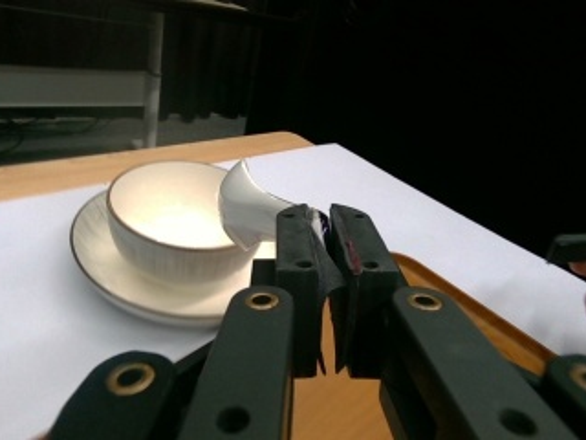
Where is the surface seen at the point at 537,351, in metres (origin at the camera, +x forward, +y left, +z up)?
(0.365, -0.221, -0.119)

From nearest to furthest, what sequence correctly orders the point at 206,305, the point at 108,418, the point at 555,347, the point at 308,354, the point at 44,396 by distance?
1. the point at 108,418
2. the point at 308,354
3. the point at 44,396
4. the point at 206,305
5. the point at 555,347

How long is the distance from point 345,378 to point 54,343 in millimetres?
192

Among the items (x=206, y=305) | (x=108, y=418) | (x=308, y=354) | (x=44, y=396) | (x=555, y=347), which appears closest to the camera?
(x=108, y=418)

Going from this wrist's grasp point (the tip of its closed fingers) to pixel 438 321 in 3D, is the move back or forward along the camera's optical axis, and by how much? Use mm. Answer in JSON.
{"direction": "back", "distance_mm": 47}

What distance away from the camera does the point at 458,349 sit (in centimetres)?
6.1

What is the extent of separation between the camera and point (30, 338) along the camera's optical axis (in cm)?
23.3

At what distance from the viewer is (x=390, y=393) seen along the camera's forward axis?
0.243 ft

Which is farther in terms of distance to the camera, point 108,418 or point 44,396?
point 44,396

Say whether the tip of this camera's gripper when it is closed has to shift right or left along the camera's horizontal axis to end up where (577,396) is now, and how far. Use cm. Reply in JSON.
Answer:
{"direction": "right", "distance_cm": 3.3}

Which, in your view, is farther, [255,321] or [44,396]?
[44,396]

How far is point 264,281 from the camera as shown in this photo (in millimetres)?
88

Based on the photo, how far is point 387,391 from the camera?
76mm

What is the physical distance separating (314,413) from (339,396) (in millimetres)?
24

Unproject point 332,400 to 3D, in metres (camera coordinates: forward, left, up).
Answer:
(0.266, -0.026, -0.121)

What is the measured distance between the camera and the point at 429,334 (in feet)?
0.21

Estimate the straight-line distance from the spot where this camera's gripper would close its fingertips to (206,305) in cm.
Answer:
18.7

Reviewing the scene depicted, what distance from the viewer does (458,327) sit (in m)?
0.07

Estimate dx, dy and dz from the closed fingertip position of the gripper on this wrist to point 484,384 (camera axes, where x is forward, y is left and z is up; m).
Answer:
(-0.060, -0.020, -0.014)

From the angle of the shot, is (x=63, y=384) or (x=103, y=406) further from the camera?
(x=63, y=384)

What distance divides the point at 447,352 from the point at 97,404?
0.05m

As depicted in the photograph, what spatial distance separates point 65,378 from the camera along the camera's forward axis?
0.727 feet

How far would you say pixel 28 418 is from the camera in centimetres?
20.0

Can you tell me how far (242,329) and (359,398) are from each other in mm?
242

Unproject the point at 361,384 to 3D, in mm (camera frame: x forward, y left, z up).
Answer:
(285, -49, -117)

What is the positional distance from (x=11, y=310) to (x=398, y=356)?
0.26 metres

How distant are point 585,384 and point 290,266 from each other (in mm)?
50
